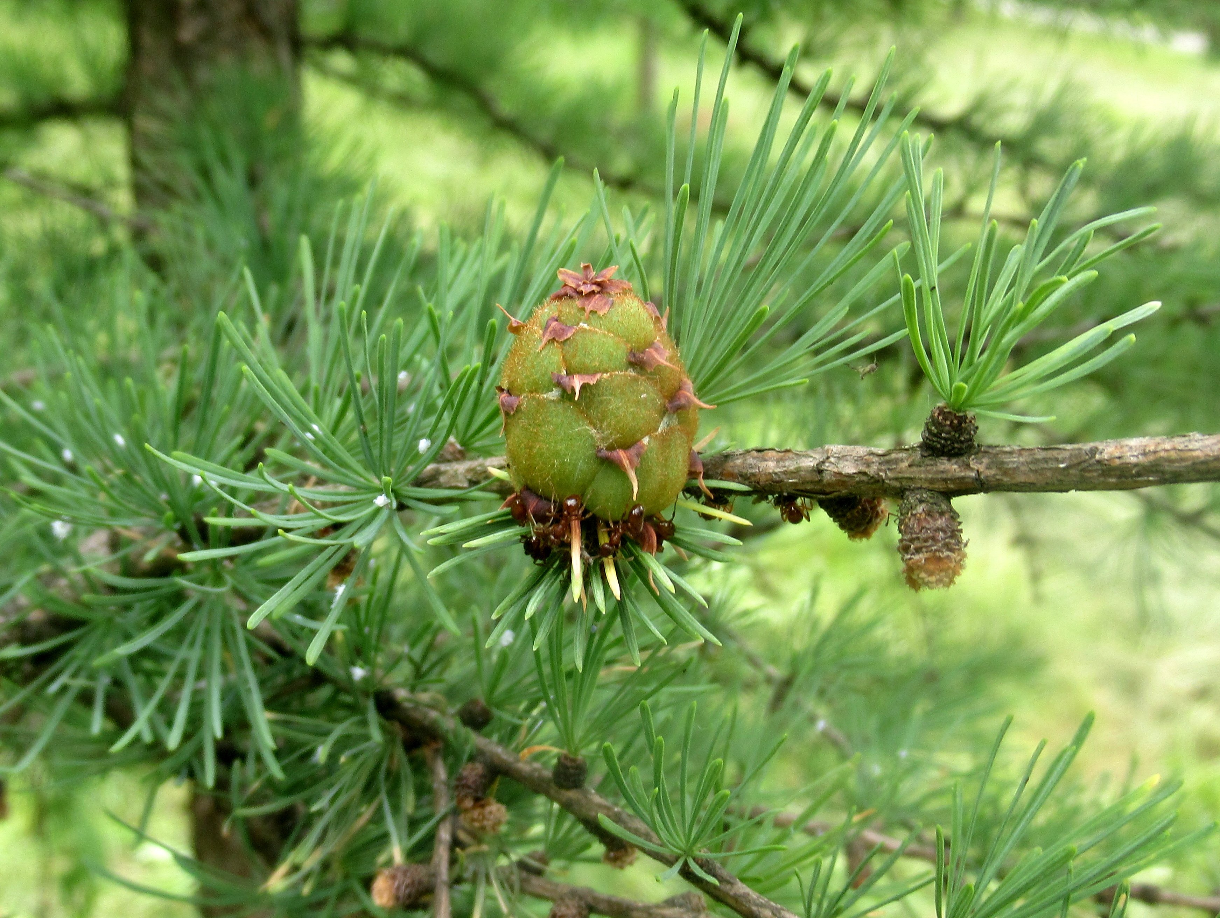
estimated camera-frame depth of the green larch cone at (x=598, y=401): 5.1 inches
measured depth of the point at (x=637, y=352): 5.2 inches
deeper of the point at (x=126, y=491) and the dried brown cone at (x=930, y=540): the point at (x=126, y=491)
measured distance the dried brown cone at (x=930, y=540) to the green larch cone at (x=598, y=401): 1.4 inches
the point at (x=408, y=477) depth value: 5.6 inches
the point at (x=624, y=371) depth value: 5.2 inches
